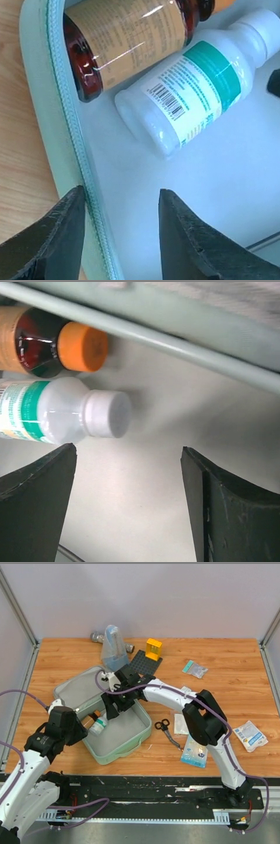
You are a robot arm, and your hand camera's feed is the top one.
i need the depth for the green label at (197, 85)
Answer in centimeters.
It's roughly 19.1 cm from the lens.
i need the depth for the point at (10, 204)
Answer in centimeters.
It's roughly 21.6 cm from the lens.
i need the depth for the point at (223, 29)
Answer in centimeters.
It's roughly 23.6 cm from the lens.
i need the depth for the point at (178, 129)
Answer in centimeters.
It's roughly 19.0 cm from the lens.
i need the depth for the point at (167, 18)
Answer in centimeters.
It's roughly 17.6 cm from the lens.
i need the depth for the point at (203, 103)
Answer in centimeters.
It's roughly 19.3 cm from the lens.
Taking 20 cm as the threshold, is the point at (137, 242) beyond it from the camera?
yes
